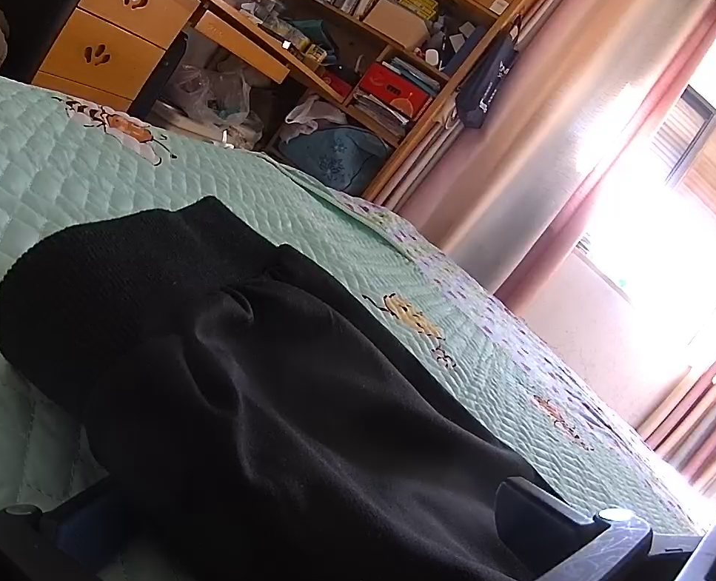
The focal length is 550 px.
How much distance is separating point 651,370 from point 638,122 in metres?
1.14

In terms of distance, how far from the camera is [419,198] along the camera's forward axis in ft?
7.79

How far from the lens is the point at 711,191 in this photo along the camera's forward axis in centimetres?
282.8

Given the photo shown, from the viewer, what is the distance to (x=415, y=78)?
2.13 meters

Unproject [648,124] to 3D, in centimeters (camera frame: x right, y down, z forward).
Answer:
(132.4, -78.3, 221.6)

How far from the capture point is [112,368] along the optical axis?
114 millimetres

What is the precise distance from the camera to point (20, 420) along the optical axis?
0.13 metres

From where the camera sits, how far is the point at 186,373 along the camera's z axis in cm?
11.7

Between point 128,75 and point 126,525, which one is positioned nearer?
point 126,525

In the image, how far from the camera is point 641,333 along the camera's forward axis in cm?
236.7

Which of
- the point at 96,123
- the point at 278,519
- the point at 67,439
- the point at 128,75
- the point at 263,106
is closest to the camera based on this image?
the point at 278,519

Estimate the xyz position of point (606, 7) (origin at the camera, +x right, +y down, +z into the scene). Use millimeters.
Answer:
(1170, -1350, 2183)

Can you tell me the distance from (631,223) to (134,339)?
107.90 inches

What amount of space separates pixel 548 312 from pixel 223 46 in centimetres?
177.5

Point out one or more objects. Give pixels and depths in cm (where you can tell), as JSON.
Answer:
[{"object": "full wooden bookshelf", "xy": [409, 9], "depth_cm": 215.4}, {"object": "black garment", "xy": [238, 372]}]

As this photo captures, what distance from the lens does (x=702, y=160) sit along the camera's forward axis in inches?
112.31

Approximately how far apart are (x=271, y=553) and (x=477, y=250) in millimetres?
2332

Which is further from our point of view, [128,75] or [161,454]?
[128,75]
